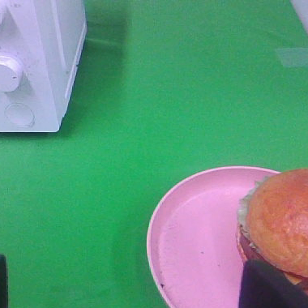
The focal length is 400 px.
1. lateral delta fingertips to the burger at pixel (306, 223)
A rough figure will do.
14 centimetres to the right.
2. Is the pink plate at pixel (192, 252) at a distance of less than 60 centimetres from the tips of the gripper fingers? Answer yes or no.
Yes.
3. The burger at pixel (306, 223): how far in front of the fingers, along the direction the hand points? A rough figure will do.
17 centimetres.
